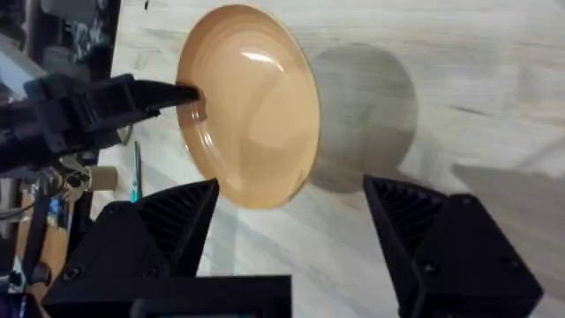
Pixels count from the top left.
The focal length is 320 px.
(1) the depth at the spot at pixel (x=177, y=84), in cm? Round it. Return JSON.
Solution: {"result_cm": 32}
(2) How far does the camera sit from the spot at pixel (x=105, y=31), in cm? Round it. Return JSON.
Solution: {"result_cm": 160}
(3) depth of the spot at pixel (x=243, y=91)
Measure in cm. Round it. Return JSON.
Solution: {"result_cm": 30}
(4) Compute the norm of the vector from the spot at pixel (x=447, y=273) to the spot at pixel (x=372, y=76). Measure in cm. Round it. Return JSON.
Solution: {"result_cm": 28}
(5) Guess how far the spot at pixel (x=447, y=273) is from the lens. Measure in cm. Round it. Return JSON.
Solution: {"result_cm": 13}
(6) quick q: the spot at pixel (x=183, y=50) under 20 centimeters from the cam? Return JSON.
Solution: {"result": false}
